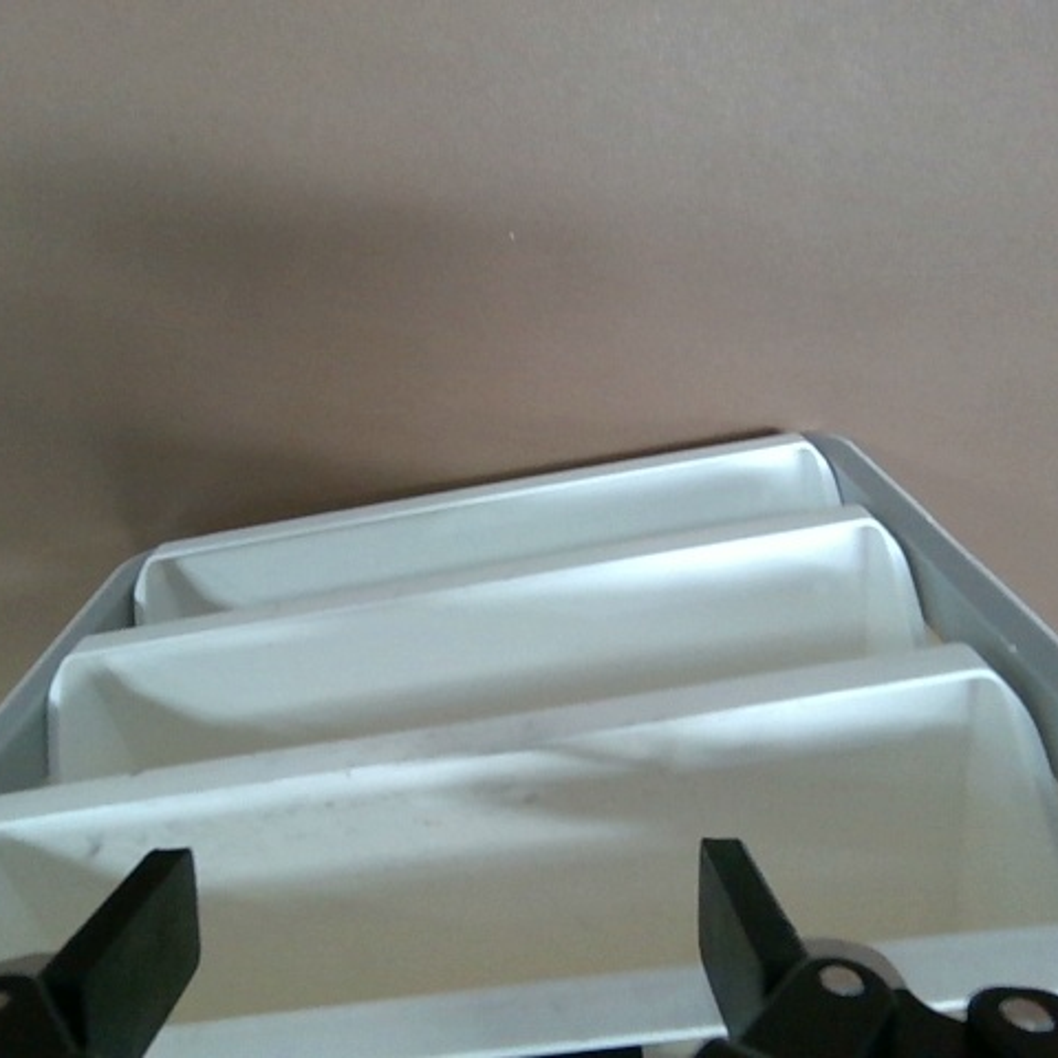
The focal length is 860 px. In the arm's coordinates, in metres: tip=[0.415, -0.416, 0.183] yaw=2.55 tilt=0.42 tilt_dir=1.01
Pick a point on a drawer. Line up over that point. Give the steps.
Drawer: at (501, 829)
Going straight down, the gripper lands at: (458, 740)
Gap right in the picture ~ 0.009 m
Gap up in the picture ~ -0.024 m
Picture right, in the arm's axes = (cos(yaw), sin(yaw)) = (cos(2.55), sin(2.55)) = (-0.830, 0.558)
Picture up, in the arm's axes = (-sin(yaw), cos(yaw)) = (-0.558, -0.830)
Move = gap right * picture right + gap up * picture up = 0.009 * (-0.830, 0.558) + (-0.024) * (-0.558, -0.830) = (0.006, 0.025) m
Target = tip + move = (0.415, -0.416) + (0.006, 0.025) = (0.421, -0.391) m
Length of the move = sqrt(0.006**2 + 0.025**2) = 0.026 m
Lined up before moving (within 0.02 m)? 0.026 >= 0.02, so no
